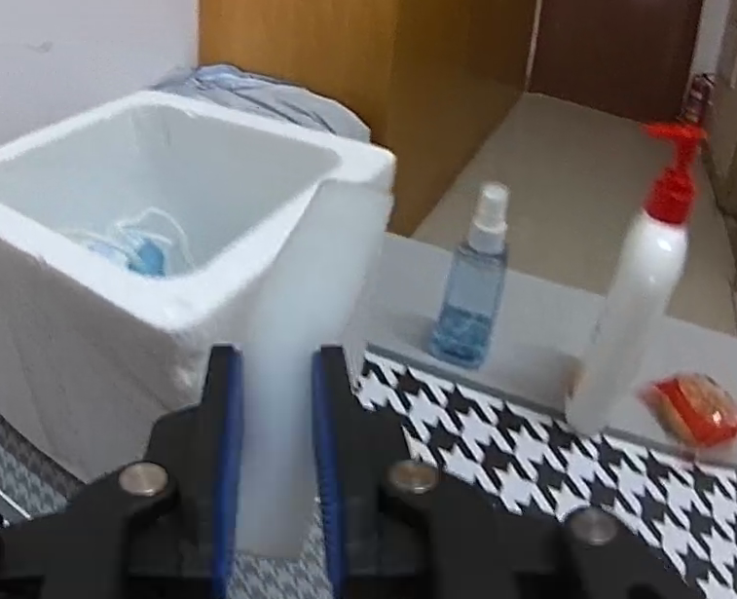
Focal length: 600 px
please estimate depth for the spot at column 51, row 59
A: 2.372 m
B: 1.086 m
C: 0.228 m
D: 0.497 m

B

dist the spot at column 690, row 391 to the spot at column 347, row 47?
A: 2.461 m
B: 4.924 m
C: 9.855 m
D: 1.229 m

D

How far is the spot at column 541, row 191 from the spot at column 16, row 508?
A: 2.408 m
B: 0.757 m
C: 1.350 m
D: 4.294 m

A

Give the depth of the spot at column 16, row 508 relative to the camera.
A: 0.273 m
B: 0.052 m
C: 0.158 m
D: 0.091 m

A

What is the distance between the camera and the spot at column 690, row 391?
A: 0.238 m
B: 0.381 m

B

